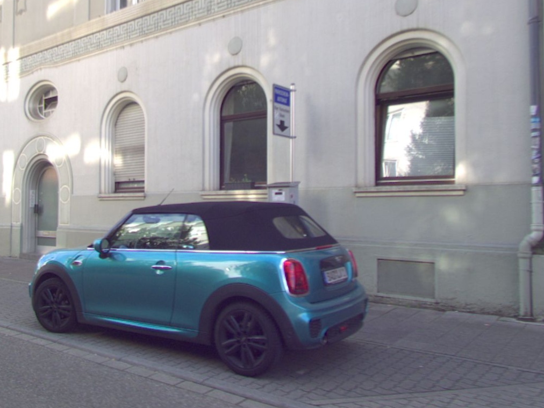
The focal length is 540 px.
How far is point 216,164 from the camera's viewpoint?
972 centimetres

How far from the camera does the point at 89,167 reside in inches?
450

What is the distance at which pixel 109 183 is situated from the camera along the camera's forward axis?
37.1ft

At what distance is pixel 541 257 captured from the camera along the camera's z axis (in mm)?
6834

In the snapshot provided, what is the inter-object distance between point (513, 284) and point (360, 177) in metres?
2.33

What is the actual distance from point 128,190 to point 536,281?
756 centimetres

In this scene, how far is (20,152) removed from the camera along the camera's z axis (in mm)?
12920

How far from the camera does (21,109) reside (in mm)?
12963

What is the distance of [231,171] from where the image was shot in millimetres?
10046

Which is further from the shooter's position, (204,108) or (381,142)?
(204,108)

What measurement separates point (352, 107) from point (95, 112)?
5.96m

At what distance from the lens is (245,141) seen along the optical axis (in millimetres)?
11557

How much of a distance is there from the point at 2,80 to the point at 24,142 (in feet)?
7.01

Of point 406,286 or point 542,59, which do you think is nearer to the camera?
point 542,59

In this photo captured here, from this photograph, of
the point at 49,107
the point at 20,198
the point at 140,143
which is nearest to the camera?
the point at 140,143

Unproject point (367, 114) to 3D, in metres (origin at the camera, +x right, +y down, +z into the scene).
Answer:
(1.35, -1.27, 8.18)

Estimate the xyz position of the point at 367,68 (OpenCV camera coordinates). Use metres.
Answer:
(1.35, -1.93, 8.17)

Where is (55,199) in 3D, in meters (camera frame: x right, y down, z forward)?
(-5.34, -0.11, 12.60)

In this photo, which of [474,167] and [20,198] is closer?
[474,167]

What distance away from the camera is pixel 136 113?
36.3 ft

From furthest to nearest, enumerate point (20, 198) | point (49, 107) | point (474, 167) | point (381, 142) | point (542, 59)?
point (49, 107)
point (20, 198)
point (381, 142)
point (474, 167)
point (542, 59)

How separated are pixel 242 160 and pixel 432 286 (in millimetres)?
5122

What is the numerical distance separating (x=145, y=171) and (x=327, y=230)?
20.9 feet
